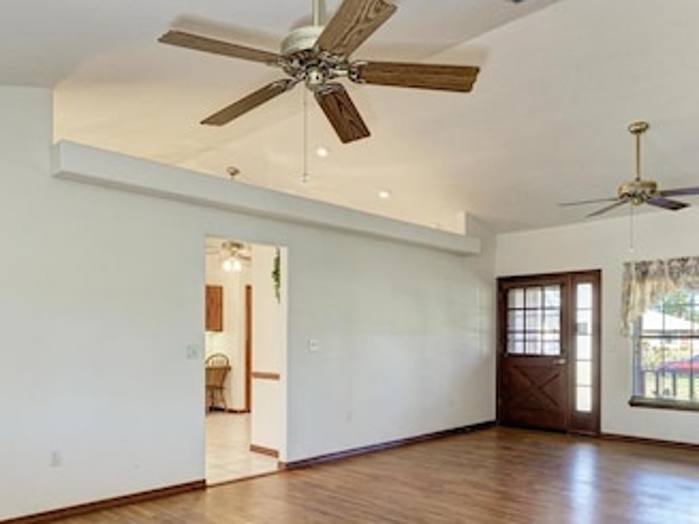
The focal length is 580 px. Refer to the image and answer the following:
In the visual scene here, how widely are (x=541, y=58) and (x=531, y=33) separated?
37cm

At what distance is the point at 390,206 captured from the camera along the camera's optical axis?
26.7 feet

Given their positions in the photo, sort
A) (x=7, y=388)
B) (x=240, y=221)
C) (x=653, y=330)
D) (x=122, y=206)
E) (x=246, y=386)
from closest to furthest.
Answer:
1. (x=7, y=388)
2. (x=122, y=206)
3. (x=240, y=221)
4. (x=653, y=330)
5. (x=246, y=386)

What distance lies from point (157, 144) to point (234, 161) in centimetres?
111

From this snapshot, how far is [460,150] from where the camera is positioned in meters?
6.42

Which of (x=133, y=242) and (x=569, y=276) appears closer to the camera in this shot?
(x=133, y=242)

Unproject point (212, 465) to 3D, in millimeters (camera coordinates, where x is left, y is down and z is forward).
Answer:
(1404, 2078, 5593)

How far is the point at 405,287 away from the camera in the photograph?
719cm

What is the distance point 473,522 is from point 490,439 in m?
3.48

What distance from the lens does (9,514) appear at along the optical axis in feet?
11.9

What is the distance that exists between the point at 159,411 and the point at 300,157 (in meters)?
3.33

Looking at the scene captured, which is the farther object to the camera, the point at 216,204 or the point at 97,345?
the point at 216,204

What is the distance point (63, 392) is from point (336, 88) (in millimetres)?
2968

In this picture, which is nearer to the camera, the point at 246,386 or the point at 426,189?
the point at 426,189

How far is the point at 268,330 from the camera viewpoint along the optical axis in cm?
621

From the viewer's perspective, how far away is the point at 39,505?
3764 mm

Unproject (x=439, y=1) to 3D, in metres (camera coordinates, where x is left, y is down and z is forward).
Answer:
(-0.47, -1.42, 3.49)

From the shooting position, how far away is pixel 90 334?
422 centimetres

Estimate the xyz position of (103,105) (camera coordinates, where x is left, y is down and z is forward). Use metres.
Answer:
(1.95, -1.21, 4.56)

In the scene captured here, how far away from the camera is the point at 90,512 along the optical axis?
3.99m

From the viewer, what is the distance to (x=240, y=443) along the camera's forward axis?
21.8ft

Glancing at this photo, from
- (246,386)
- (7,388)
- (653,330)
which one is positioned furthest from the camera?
(246,386)

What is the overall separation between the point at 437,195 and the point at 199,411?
427 centimetres
